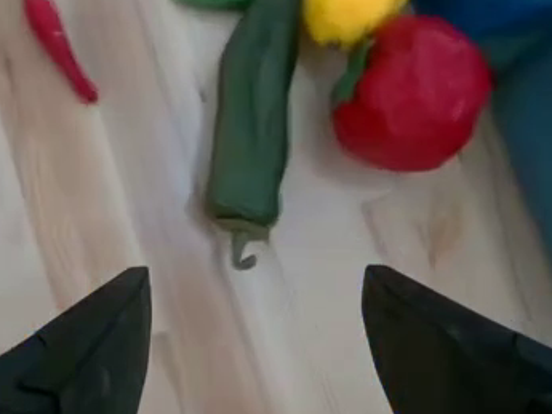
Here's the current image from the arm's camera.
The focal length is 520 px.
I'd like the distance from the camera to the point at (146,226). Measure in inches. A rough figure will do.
9 inches.

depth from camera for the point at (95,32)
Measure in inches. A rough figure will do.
9 inches.

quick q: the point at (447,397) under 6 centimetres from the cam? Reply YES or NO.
NO.

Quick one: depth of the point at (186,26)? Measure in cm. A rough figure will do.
25 centimetres.

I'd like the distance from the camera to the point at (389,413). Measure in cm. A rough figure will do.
26 centimetres.

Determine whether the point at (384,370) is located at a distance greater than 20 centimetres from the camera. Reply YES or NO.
NO.

